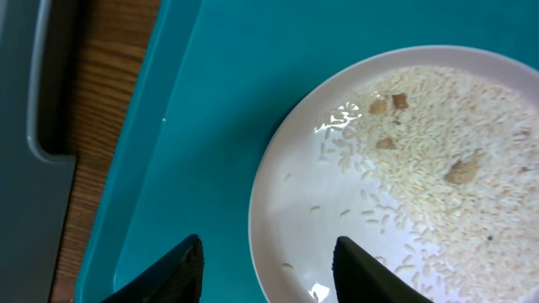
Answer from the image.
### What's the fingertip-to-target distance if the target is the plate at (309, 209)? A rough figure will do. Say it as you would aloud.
seventy-two millimetres

